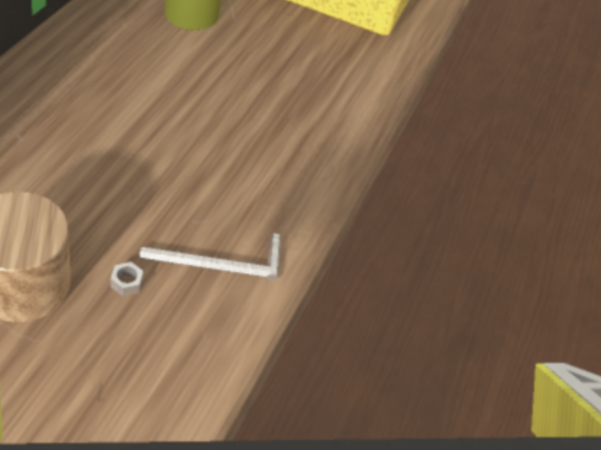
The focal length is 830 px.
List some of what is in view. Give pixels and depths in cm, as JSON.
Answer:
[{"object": "cylinder", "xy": [18, 255], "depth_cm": 23.9}, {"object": "nut", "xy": [131, 272], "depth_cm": 27.4}, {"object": "hex key", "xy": [222, 264], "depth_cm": 28.2}]

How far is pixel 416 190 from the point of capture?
1326 millimetres

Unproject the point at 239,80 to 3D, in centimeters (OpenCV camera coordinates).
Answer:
(-2.6, -6.2, 35.3)

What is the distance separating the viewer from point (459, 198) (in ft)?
4.367

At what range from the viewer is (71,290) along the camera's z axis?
0.878ft

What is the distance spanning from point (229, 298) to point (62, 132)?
98 millimetres

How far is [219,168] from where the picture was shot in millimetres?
316

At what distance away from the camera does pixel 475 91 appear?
59.79 inches

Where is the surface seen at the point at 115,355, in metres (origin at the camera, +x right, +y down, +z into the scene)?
(-0.058, 0.041, 0.255)

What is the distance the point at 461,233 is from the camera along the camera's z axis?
1282 mm

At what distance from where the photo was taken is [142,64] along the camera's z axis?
1.142ft

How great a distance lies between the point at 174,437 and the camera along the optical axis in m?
0.241
